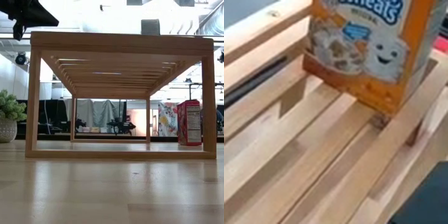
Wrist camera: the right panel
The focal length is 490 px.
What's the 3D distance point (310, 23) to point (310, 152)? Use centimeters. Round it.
Straight line: 8 centimeters.
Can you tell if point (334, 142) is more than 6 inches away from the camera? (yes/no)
yes
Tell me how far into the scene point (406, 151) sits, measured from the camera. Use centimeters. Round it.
29 centimeters or so.
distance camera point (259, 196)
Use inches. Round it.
It's 10 inches away.
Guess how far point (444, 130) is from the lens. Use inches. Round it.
Depth: 12 inches.
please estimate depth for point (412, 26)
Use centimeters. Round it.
The camera is 27 centimeters from point (412, 26).
